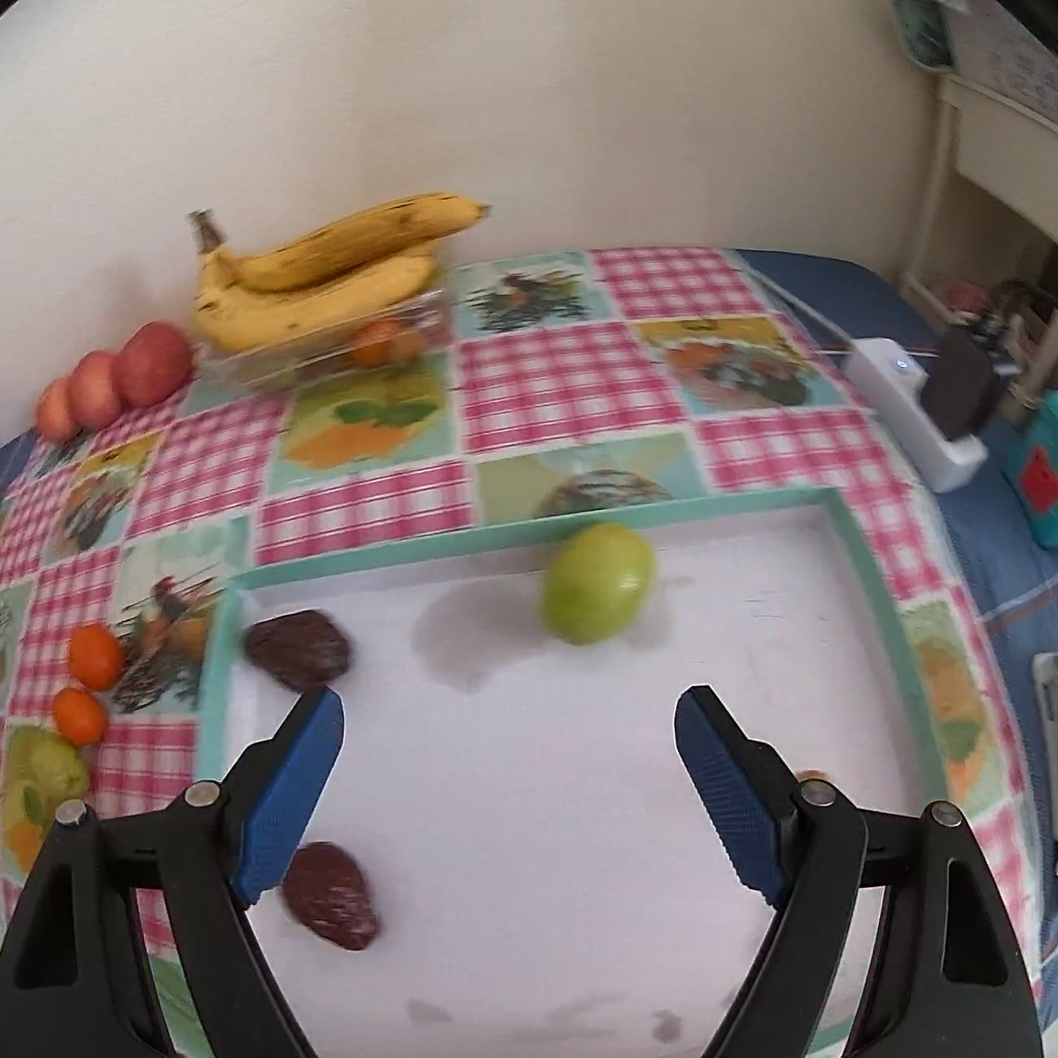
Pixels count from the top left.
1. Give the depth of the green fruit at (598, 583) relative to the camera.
182 mm
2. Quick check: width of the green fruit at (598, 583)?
39 mm
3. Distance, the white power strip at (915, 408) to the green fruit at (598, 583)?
248 mm
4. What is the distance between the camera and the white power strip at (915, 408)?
223 mm
